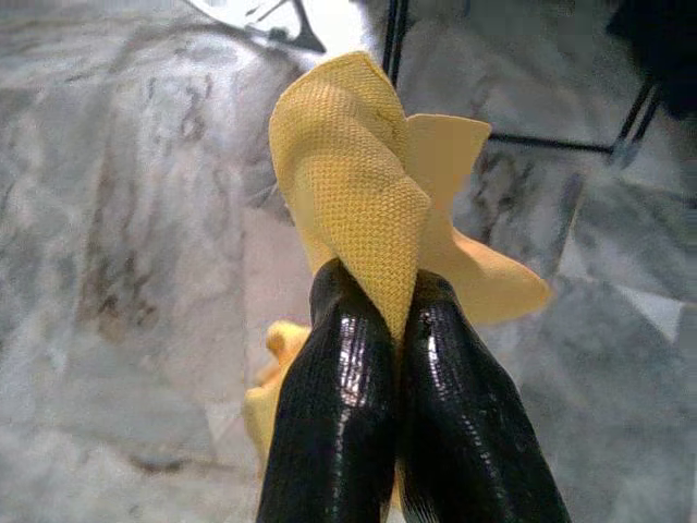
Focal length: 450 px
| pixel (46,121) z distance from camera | 0.986 metres |
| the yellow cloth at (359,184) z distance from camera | 0.078 metres |
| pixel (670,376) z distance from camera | 0.807 metres |
